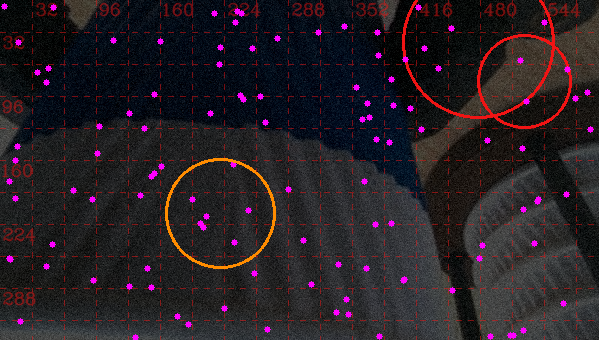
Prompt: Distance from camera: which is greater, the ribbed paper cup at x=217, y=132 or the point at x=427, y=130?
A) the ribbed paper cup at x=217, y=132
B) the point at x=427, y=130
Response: B

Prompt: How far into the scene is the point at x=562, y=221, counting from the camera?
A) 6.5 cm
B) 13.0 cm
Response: B

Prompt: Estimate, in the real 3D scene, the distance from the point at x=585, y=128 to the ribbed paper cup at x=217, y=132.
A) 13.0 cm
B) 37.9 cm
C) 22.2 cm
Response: A

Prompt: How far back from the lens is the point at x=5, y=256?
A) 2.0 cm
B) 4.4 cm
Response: B

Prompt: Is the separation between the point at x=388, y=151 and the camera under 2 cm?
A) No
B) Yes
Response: A

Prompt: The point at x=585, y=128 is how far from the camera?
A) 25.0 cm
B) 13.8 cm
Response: B

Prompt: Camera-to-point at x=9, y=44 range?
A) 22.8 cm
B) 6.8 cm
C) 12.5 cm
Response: B

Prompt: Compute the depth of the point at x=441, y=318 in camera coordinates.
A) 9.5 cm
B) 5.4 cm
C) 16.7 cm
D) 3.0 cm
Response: B

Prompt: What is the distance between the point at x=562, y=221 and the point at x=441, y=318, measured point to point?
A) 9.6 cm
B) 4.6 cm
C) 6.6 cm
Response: A

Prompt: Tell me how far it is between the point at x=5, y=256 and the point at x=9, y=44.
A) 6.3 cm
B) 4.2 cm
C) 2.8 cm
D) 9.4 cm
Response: B

